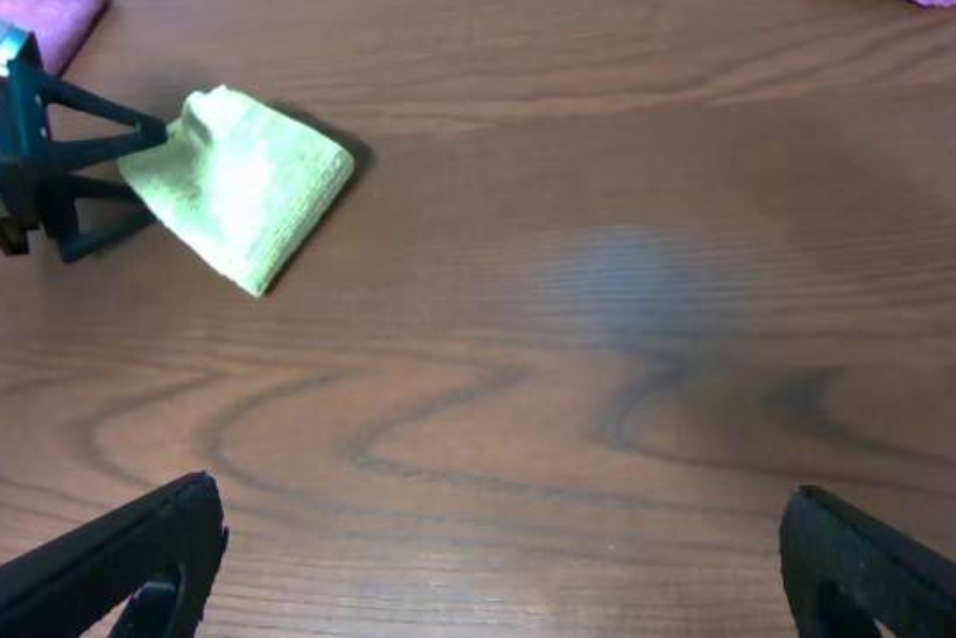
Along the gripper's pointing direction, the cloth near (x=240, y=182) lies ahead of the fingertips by 30.4cm.
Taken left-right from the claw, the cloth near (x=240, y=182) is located 17.0cm left.
